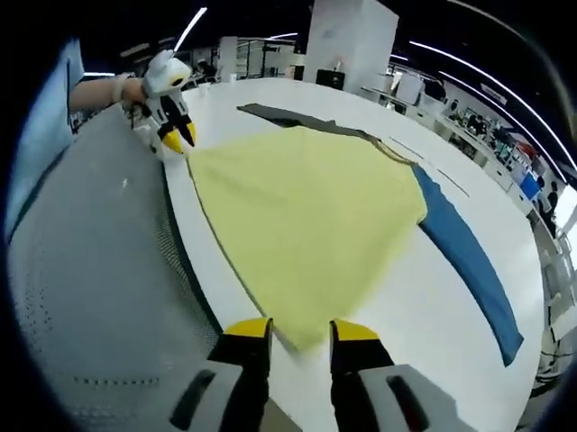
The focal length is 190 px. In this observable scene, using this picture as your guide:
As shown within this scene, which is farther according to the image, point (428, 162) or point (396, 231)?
point (428, 162)

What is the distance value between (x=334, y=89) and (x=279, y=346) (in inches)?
58.18

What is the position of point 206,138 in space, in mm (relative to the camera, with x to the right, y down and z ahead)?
(-202, -203, 346)

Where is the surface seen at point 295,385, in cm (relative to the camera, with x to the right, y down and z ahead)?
(-0.3, 11.8, 10.8)

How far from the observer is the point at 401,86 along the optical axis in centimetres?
160.7

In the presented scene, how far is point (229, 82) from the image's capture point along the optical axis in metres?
1.122

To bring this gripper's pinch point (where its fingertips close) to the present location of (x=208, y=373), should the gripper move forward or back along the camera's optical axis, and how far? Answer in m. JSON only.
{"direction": "back", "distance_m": 0.080}

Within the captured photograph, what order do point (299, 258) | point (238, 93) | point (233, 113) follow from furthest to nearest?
point (238, 93)
point (233, 113)
point (299, 258)

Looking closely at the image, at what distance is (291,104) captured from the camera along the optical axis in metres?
0.575

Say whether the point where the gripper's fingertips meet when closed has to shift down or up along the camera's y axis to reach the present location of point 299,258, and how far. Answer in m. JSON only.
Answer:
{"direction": "up", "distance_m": 0.028}

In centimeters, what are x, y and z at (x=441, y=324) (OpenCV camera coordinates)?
(15.4, 10.2, 14.3)

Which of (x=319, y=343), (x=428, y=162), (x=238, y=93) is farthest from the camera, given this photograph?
(x=238, y=93)

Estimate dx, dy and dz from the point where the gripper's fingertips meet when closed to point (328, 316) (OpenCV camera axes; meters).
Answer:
(0.014, 0.018, 0.021)

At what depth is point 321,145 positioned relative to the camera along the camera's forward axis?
35.0 cm

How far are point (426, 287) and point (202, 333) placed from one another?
0.751 ft

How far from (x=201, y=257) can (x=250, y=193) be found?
0.105m

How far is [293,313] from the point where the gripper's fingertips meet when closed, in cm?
2.9

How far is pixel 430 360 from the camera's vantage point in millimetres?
118

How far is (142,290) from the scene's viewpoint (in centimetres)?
12.7

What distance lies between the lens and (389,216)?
236mm

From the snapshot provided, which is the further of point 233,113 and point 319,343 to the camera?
point 233,113

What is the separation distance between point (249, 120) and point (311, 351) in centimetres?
51.6

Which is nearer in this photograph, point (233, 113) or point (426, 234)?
point (426, 234)

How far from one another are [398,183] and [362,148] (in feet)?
0.417

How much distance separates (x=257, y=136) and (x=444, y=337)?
455 millimetres

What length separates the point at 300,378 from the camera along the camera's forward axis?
112 mm

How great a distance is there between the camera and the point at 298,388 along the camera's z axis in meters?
0.107
